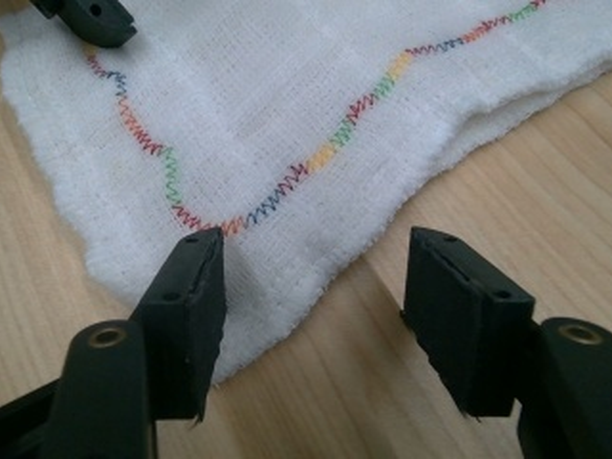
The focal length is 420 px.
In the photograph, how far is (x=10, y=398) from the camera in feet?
0.316

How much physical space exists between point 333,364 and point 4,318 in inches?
3.41

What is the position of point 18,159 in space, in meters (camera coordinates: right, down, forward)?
(-0.088, -0.021, 0.121)

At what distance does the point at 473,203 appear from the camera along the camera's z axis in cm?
12.8

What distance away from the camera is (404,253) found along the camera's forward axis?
0.121 metres

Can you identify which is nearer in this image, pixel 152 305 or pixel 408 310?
pixel 152 305

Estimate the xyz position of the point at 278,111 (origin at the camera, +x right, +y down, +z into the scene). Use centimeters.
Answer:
(-0.9, -3.6, 12.7)

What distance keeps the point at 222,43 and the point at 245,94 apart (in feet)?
0.068

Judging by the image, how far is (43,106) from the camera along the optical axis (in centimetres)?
12.6

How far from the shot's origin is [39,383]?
0.323 ft

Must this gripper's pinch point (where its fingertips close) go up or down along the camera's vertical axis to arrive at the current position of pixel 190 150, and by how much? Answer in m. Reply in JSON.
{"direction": "up", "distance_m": 0.030}

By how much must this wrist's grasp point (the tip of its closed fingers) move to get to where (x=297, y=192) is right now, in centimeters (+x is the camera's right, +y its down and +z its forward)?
(-0.4, -1.7, 0.5)

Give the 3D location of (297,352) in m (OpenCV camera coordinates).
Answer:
(-0.002, 0.032, 0.107)

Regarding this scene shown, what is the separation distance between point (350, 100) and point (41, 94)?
0.323 feet

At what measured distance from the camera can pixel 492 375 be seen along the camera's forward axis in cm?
7.1

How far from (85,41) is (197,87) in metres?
0.040

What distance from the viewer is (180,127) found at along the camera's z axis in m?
0.125

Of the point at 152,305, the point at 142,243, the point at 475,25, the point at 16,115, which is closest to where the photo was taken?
the point at 152,305

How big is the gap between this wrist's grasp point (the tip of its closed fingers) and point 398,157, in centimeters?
3.8

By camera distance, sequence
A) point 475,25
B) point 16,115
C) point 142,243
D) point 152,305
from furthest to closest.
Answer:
point 475,25
point 16,115
point 142,243
point 152,305

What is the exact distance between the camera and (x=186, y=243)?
3.34 inches

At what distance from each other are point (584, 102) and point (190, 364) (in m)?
0.154

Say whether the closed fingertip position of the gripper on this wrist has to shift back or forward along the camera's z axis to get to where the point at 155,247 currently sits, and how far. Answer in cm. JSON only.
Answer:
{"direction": "back", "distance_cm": 1.8}

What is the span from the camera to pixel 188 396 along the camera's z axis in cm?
6.7

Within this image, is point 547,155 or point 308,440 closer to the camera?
point 308,440

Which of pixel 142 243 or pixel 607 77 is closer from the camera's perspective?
pixel 142 243

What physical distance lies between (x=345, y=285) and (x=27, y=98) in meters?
0.115
